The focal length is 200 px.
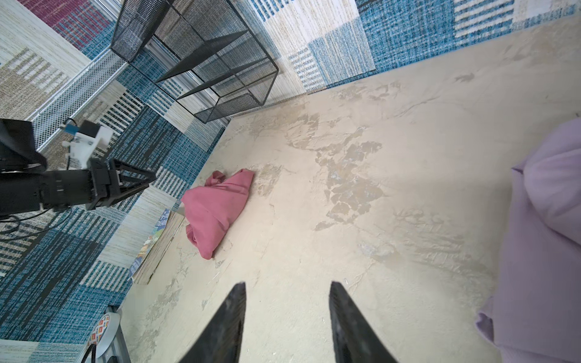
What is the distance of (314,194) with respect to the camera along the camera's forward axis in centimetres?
37.1

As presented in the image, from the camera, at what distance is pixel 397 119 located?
0.348 metres

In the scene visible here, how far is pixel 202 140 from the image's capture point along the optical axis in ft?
2.768

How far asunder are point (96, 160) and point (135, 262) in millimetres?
401

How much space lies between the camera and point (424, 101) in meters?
0.333

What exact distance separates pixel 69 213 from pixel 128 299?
0.283 metres

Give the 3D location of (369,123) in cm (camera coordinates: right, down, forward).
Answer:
(15.2, -9.6, 37.9)

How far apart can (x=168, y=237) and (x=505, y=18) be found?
0.845 m

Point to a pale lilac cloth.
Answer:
(550, 235)

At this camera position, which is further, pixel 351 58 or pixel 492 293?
pixel 351 58

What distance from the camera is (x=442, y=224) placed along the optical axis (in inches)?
9.29

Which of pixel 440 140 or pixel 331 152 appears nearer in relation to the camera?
pixel 440 140

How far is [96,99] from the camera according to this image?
23.48 inches

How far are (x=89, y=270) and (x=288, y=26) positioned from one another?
0.849 m

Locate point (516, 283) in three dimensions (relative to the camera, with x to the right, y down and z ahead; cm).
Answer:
(16.7, 7.1, 14.8)

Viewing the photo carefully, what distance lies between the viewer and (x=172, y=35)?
0.620 metres

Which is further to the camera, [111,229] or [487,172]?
[111,229]

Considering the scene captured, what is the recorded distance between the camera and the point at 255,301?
1.090 ft
